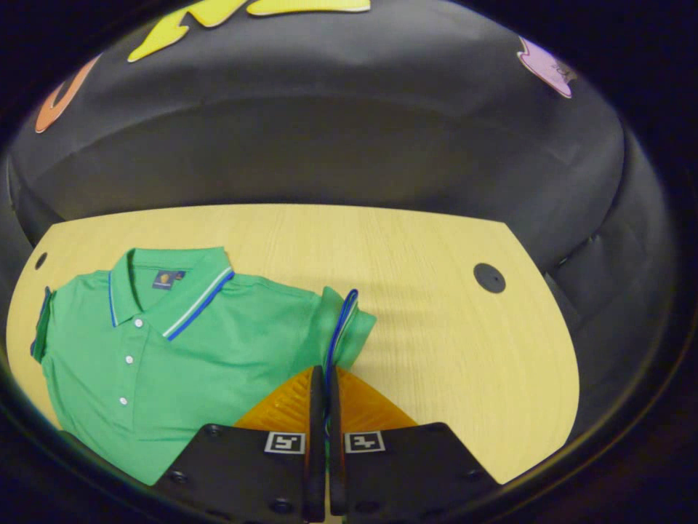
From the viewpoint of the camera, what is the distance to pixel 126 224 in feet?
0.844

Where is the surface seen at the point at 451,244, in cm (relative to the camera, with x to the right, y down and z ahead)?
(15.2, -2.9, 32.2)

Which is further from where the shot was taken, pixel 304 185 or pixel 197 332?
pixel 304 185

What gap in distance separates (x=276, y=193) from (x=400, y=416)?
13.20 inches

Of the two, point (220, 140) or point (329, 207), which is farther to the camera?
point (329, 207)

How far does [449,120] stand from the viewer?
23.4 centimetres

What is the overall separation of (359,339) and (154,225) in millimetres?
349

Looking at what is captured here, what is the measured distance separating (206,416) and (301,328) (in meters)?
0.125

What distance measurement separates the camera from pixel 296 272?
0.806 ft

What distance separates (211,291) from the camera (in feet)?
0.669

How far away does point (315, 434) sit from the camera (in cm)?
6.6

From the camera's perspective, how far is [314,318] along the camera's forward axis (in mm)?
201

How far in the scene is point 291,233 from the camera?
29.2cm

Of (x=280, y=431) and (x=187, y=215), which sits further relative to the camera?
(x=187, y=215)

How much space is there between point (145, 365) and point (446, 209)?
47.9 centimetres

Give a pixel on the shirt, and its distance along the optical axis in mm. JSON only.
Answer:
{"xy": [176, 349], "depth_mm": 151}

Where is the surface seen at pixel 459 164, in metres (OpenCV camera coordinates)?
(0.170, -0.164, 0.296)

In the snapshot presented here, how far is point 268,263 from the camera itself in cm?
25.0
